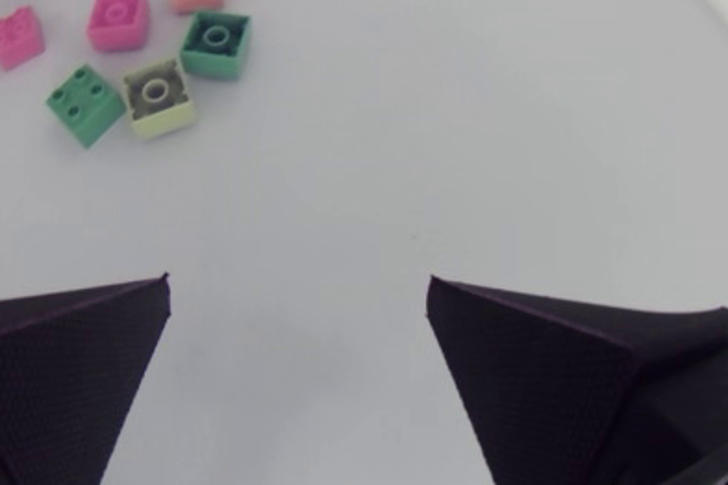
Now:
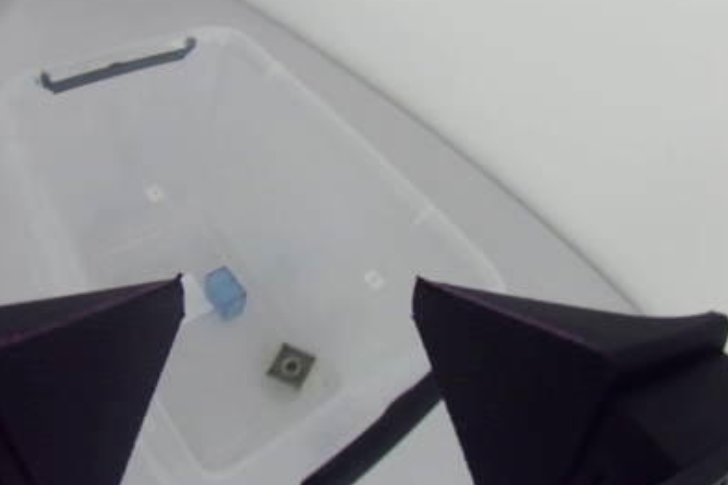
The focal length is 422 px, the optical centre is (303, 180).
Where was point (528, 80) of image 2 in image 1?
out of view
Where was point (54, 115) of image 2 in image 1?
out of view
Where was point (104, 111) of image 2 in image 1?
out of view
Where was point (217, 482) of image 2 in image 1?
[373, 0]
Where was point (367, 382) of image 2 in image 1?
out of view
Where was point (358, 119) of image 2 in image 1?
out of view
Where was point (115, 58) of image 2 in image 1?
out of view
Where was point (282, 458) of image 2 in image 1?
out of view
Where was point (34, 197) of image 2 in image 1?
out of view
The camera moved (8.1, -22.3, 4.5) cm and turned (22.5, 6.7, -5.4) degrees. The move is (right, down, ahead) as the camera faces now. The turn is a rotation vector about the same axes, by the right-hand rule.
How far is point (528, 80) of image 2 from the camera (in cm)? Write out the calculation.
In image 1: out of view, so can't triangulate
Estimated depth ≈ 46.9 cm
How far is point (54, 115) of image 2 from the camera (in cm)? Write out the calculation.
In image 1: out of view, so can't triangulate
Estimated depth ≈ 25.9 cm
